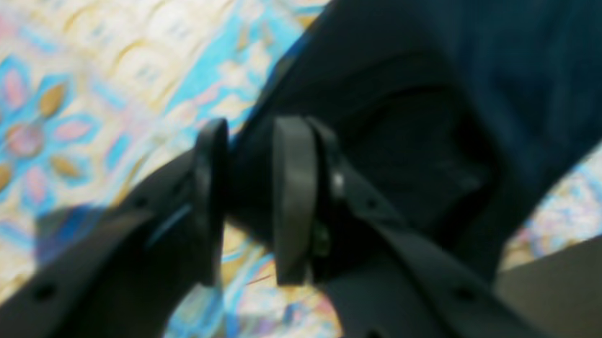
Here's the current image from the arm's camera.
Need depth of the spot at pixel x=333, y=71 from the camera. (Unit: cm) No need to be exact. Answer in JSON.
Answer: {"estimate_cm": 22}
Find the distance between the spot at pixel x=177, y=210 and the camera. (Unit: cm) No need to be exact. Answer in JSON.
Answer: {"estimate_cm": 8}
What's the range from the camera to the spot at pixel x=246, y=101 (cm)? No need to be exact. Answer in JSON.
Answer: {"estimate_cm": 22}
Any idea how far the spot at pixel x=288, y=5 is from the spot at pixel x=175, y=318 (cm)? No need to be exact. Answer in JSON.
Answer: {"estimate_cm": 19}
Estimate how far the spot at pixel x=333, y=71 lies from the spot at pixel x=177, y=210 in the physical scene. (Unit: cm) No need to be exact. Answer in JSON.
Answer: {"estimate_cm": 15}
